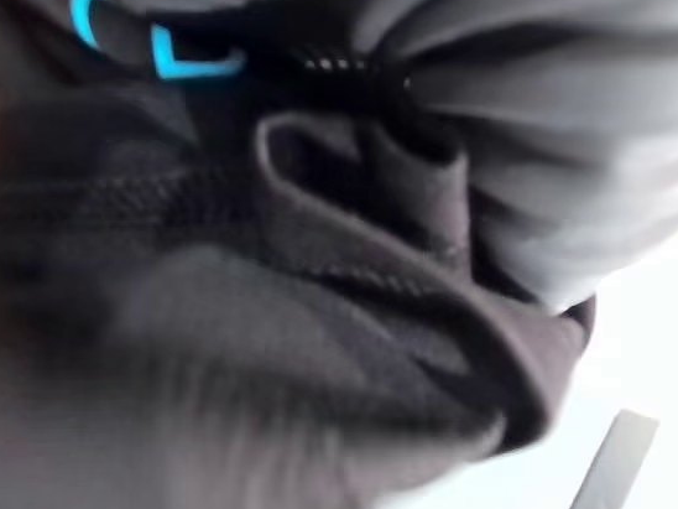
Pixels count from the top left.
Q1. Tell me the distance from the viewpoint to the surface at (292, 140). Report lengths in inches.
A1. 3 in.

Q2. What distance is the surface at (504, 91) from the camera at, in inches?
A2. 2 in.

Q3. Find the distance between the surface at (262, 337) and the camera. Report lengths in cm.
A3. 5 cm.

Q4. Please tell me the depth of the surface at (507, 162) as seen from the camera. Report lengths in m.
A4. 0.06 m.

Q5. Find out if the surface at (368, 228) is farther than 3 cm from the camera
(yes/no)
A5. Yes.

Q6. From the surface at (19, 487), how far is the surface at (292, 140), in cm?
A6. 6 cm.

